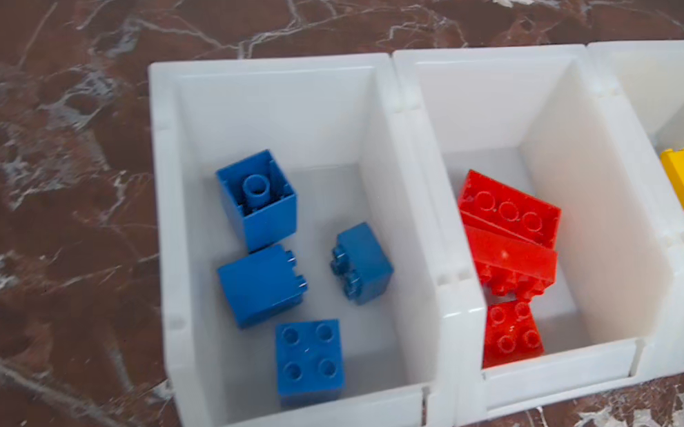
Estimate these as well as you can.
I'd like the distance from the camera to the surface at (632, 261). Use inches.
9.4 inches
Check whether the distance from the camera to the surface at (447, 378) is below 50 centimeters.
yep
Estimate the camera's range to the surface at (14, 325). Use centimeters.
25.5 centimeters
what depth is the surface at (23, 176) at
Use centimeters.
29.8 centimeters
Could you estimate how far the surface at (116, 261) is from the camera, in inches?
10.9 inches
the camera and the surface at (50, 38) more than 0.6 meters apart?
nope
